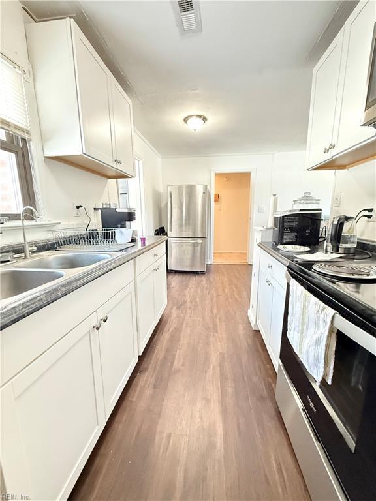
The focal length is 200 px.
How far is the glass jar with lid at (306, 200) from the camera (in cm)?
202.1
